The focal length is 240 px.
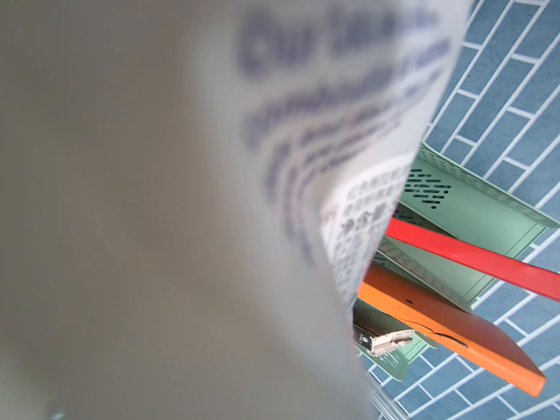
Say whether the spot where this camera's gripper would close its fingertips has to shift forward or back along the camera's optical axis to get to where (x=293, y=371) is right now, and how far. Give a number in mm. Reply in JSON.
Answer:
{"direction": "back", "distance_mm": 20}

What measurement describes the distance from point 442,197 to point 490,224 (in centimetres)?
8.6

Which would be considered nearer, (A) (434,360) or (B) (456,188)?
(B) (456,188)

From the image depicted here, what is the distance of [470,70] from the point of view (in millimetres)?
446

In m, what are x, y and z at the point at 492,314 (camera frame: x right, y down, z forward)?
(0.395, 0.182, 0.442)

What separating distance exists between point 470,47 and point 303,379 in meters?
0.597

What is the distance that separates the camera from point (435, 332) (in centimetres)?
26.7

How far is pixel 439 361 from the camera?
49.4cm

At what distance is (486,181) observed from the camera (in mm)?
421

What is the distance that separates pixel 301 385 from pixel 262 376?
0.016 meters

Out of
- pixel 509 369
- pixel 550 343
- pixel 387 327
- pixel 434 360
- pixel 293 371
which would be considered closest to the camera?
pixel 293 371

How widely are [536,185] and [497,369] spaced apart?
0.321 metres

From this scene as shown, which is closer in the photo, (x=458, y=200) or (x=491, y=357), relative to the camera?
(x=491, y=357)

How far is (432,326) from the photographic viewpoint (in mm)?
271

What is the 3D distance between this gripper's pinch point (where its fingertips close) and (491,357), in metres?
0.279

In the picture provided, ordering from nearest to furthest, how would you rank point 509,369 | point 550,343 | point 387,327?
point 509,369 → point 387,327 → point 550,343

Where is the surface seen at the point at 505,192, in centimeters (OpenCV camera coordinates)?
(39.0, -2.8, 41.8)

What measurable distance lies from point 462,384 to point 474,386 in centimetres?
2.0

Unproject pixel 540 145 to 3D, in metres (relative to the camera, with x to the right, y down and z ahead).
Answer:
(0.421, -0.098, 0.394)

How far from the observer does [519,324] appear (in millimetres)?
422

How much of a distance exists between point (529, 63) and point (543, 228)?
24.9 centimetres

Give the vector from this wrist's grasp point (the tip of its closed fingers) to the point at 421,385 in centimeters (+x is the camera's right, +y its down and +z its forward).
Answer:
(31.5, 31.1, 42.5)

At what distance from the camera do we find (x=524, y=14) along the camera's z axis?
1.286 feet

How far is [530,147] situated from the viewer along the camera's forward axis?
1.318 feet

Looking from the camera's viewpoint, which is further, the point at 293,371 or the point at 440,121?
the point at 440,121

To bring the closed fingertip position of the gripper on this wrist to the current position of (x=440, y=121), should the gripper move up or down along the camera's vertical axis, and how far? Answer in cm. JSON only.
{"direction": "up", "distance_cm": 21.6}

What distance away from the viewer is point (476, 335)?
0.283 metres
